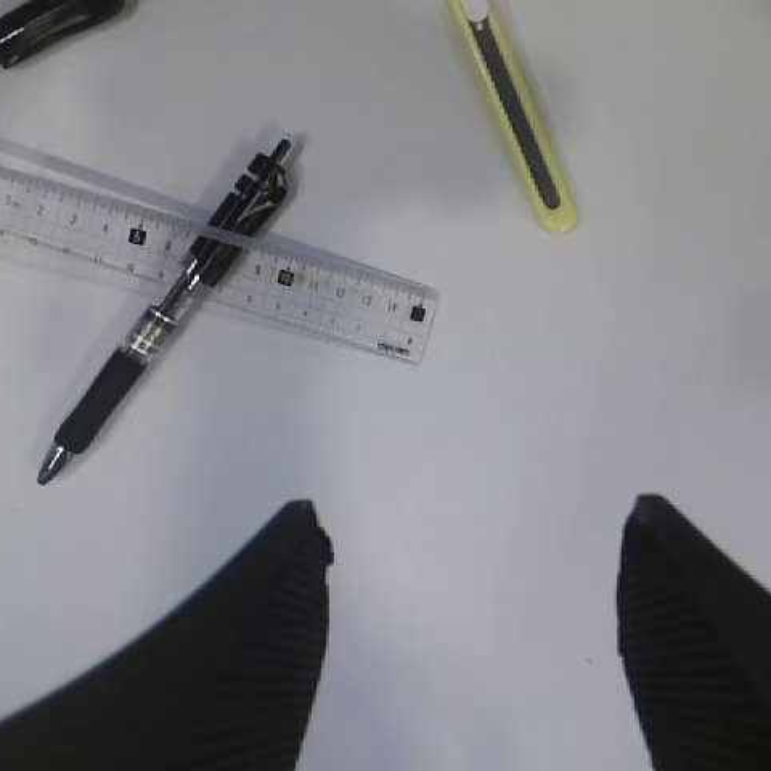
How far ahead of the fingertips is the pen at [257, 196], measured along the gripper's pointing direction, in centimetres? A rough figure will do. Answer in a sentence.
For the fingertips to be even with the pen at [257, 196], the arm must advance 18 cm.

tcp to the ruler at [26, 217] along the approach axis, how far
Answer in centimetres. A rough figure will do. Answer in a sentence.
Along the gripper's pointing direction, the ruler at [26, 217] lies ahead of the fingertips by 16 cm.

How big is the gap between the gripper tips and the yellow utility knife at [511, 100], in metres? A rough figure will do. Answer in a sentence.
The gap between the jaw tips and the yellow utility knife at [511, 100] is about 0.21 m.

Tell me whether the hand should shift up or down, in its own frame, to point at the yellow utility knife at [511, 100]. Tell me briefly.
Move up.

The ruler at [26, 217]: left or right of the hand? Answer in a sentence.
To line up with the ruler at [26, 217], the gripper must shift left.

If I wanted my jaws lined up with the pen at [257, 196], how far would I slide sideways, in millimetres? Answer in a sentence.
The lateral offset of the pen at [257, 196] from the gripper fingertips is 71 mm to the left.

